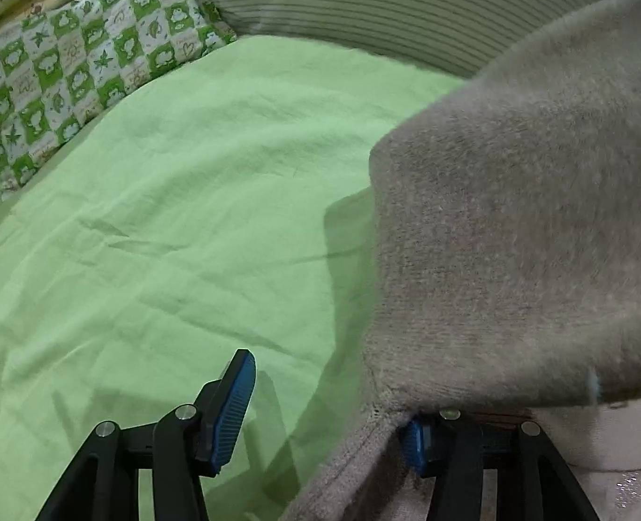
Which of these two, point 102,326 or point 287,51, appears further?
point 287,51

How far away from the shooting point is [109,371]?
4.49 inches

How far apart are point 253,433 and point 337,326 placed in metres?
0.067

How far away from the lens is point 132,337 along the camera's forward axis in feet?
0.413

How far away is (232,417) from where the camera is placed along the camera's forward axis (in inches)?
3.12

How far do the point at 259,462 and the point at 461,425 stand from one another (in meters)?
0.089

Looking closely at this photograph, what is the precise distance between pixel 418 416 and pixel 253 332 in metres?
0.088

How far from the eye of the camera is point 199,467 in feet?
0.182

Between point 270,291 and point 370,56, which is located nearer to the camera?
point 270,291

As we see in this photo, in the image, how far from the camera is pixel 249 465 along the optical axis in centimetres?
10.2

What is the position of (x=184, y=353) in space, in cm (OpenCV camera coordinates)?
(-6.8, 4.5, 12.6)

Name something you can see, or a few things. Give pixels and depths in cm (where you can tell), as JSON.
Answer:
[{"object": "green-and-white checked pillow", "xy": [78, 84]}, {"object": "green bedsheet", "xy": [158, 248], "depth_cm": 15.5}, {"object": "fuzzy taupe sweater", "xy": [533, 229]}]

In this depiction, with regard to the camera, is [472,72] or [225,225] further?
[472,72]

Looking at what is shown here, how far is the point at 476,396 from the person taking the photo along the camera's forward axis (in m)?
0.071

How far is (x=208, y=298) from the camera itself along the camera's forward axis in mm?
141

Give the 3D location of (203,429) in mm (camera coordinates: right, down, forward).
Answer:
(-33, 47, 65)

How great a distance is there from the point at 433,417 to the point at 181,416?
77 mm

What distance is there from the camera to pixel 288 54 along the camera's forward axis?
0.892 ft
